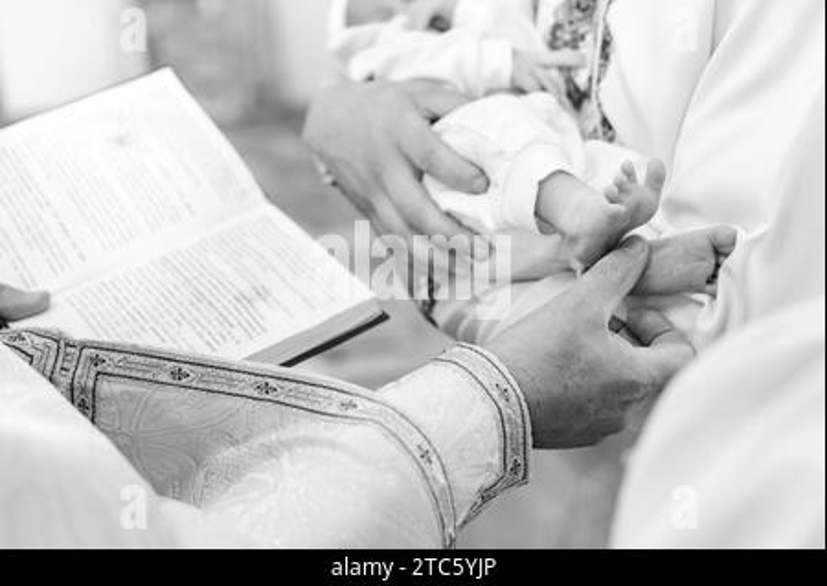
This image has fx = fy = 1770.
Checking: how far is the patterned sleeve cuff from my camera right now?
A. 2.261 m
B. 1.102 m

B.

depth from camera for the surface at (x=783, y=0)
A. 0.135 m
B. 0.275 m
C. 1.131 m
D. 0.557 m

C.

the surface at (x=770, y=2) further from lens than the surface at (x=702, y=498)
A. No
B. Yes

B.

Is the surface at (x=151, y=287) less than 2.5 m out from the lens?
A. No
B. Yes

B.

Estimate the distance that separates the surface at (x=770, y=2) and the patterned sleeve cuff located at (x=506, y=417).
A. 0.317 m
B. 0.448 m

A.

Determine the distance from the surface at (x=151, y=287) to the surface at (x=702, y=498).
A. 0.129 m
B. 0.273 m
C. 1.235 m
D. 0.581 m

D.

